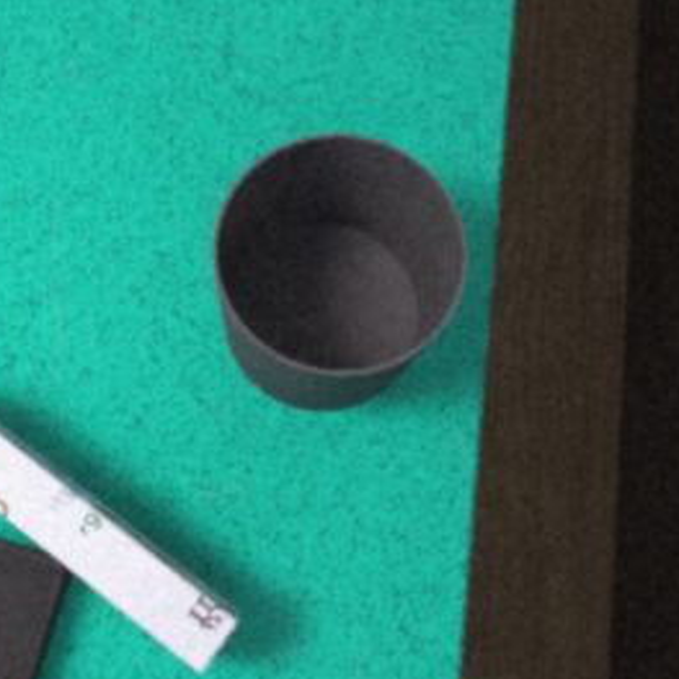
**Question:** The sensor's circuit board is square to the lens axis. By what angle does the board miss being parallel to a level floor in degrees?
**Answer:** approx. 15°

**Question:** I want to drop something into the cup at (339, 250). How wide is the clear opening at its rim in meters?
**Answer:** approx. 0.081 m

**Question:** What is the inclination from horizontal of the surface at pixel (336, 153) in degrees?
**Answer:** approx. 90°

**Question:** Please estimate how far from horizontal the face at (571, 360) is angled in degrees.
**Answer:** approx. 0°

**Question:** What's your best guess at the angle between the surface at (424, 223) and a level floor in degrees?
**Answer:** approx. 90°

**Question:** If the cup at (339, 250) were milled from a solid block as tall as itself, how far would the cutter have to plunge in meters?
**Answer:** approx. 0.078 m

